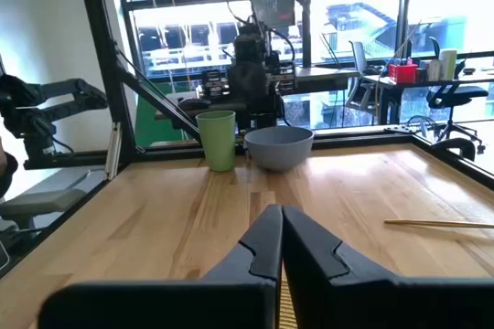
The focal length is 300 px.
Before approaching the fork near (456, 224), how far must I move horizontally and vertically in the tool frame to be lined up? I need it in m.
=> Right 0.264 m; down 0.161 m
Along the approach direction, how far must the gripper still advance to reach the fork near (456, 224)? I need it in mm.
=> 255 mm
